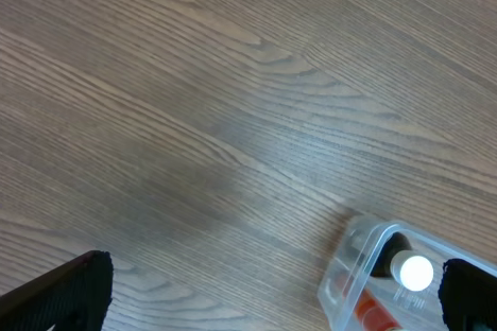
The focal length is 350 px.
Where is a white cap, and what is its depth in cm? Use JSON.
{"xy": [412, 269], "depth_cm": 28.6}
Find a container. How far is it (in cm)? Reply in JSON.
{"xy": [414, 307], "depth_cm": 41.0}
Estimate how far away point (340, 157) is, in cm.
39.6
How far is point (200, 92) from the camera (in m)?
0.37
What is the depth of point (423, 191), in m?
0.41
